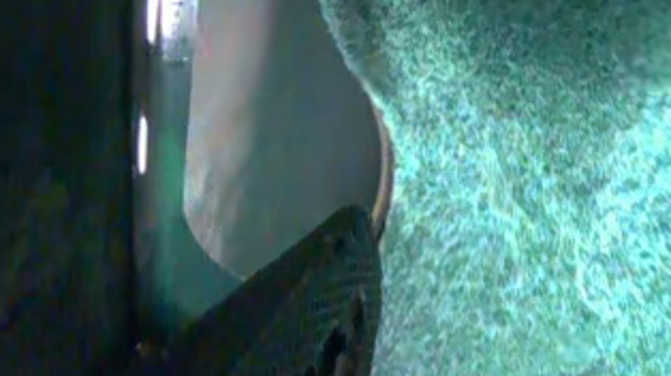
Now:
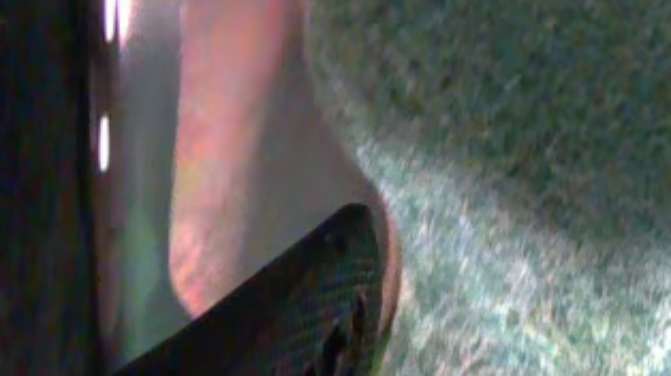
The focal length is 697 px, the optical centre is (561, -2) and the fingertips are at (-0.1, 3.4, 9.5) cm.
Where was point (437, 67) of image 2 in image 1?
out of view
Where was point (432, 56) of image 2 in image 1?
out of view
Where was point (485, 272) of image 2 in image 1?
[461, 165]
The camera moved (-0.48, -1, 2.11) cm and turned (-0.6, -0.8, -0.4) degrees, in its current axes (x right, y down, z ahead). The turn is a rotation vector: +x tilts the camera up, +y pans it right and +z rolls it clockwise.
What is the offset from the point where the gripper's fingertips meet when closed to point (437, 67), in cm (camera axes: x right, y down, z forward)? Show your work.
Match in image 1: out of view, so can't triangulate
Depth by eye ≈ 7.6 cm
Right of the camera = (x - centre x) · depth / focal length = (437 - 561) · 7.6 / 697 = -1.4 cm
Down from the camera = (y - centre y) · depth / focal length = (67 - (-2)) · 7.6 / 697 = 0.8 cm
Offset = (right, down, depth) - fingertips = (-1.4, 0.8, 7.6) - (-0.1, 3.4, 9.5) = (-1.3, -2.6, -1.9) cm
Would closing now pinch that exact spot? no
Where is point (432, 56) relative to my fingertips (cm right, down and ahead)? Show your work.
Match in image 1: out of view, so can't triangulate
Depth by eye ≈ 7.5 cm
Right of the camera = (x - centre x) · depth / focal length = (432 - 561) · 7.5 / 697 = -1.4 cm
Down from the camera = (y - centre y) · depth / focal length = (56 - (-2)) · 7.5 / 697 = 0.6 cm
Offset = (right, down, depth) - fingertips = (-1.4, 0.6, 7.5) - (-0.1, 3.4, 9.5) = (-1.3, -2.8, -2.0) cm
Would closing now pinch that exact spot? no
